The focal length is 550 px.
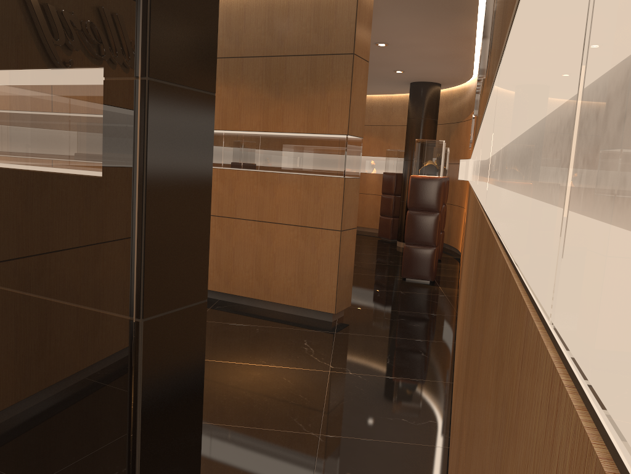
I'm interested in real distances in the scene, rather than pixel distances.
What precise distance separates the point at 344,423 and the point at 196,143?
200 centimetres

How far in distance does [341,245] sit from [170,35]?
3.53m

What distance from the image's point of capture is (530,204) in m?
0.52

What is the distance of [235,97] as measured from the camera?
570 centimetres

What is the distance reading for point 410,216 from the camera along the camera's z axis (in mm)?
7699

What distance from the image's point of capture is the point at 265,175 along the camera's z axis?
5625 mm

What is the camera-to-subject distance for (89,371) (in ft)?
5.94

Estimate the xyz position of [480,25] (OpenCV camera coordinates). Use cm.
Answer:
(202, -257, 666)

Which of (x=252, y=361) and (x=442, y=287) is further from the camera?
(x=442, y=287)

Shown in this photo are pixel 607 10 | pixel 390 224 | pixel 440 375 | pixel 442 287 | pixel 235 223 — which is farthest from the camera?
pixel 390 224

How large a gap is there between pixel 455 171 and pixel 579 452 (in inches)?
445

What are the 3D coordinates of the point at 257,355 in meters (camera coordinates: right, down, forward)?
(-0.47, 0.96, 4.40)

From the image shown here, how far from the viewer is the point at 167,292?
7.04 feet

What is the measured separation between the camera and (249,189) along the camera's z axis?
572cm

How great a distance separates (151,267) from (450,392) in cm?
264

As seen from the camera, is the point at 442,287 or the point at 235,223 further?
the point at 442,287

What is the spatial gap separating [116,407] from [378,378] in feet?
8.13

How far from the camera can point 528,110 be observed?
0.62 m

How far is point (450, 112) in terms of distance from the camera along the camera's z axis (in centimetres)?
1143

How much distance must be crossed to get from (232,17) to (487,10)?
3.89 metres

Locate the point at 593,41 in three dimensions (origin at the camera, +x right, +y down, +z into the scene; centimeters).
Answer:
(16, -11, 31)

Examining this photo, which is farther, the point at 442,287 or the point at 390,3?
the point at 442,287

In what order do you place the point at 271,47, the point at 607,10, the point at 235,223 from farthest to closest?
1. the point at 235,223
2. the point at 271,47
3. the point at 607,10
